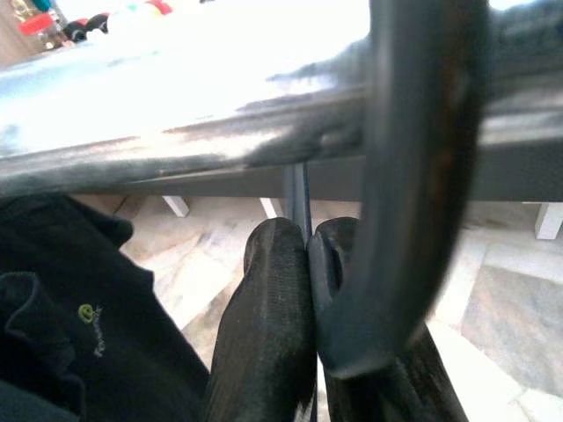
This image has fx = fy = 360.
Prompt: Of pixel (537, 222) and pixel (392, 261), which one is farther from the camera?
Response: Pixel (537, 222).

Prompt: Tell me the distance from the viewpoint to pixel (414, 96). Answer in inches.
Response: 2in.

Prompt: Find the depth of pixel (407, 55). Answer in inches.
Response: 2in.

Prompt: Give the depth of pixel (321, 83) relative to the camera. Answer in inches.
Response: 3in.

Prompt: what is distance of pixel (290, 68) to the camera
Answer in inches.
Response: 3in.

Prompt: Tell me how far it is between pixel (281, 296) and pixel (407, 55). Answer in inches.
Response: 2in.

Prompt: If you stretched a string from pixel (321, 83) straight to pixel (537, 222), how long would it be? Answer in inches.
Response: 40in.

